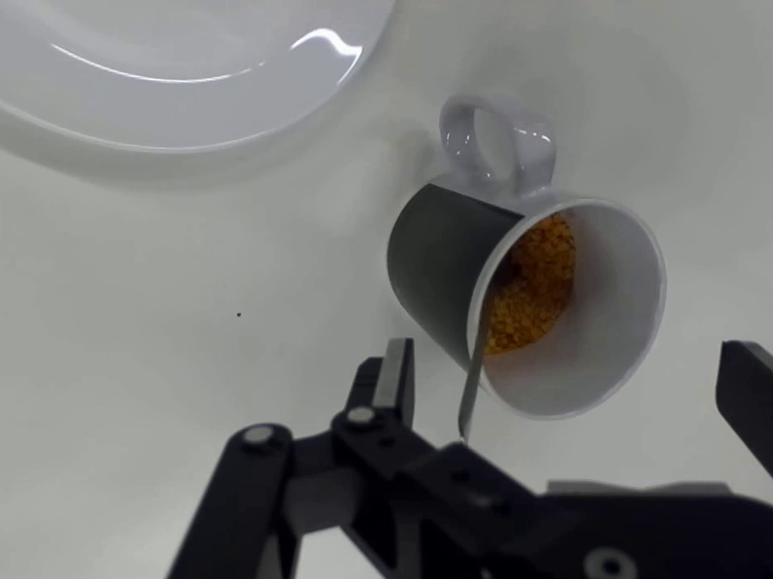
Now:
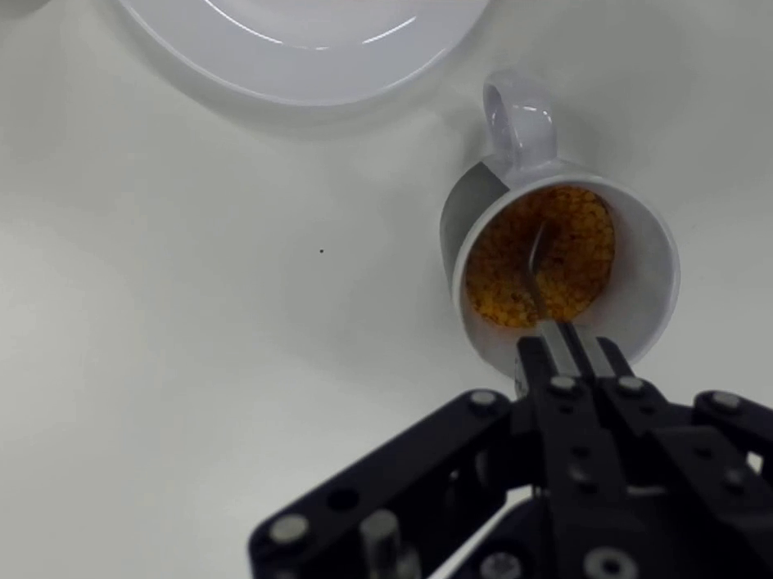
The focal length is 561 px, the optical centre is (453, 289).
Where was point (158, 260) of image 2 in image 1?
[22, 381]
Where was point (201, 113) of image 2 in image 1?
[51, 180]
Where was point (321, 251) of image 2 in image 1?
[243, 320]
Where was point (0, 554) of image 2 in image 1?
out of view
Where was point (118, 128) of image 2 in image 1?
out of view
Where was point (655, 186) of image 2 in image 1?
[579, 180]
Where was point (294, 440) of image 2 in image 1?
hidden
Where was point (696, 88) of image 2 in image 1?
[602, 78]
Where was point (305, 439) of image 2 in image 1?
hidden
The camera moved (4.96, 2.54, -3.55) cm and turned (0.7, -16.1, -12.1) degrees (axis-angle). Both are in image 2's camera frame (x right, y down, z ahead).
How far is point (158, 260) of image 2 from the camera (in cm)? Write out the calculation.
In image 1: (22, 381)
Lens distortion: small
With the camera's turn undone = (22, 381) rotated by (-0.7, 16.1, 12.1) degrees = (223, 310)
Parallax in x = 223 − 158 = 65 px
Pixels from centre = 223 − 453 = -230 px
Depth = (focal length × move right − pixels from centre × move ahead) ÷ parallax = (561 × 4.96 − (-230) × (-3.55)) ÷ 65 = (2782.56 − 816.5) ÷ 65 = 1966.06 ÷ 65 = 30.2 cm
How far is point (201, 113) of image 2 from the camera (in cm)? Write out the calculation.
In image 1: (51, 180)
Lens distortion: small
With the camera's turn undone = (51, 180) rotated by (-0.7, 16.1, 12.1) degrees = (279, 145)
Parallax in x = 279 − 201 = 78 px
Pixels from centre = 279 − 453 = -174 px
Depth = (focal length × move right − pixels from centre × move ahead) ÷ parallax = (561 × 4.96 − (-174) × (-3.55)) ÷ 78 = (2782.56 − 617.7) ÷ 78 = 2164.86 ÷ 78 = 27.8 cm
